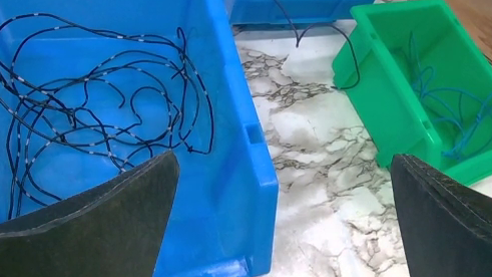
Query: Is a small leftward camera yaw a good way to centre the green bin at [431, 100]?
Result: No
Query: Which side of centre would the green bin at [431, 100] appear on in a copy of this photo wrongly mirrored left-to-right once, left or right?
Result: Left
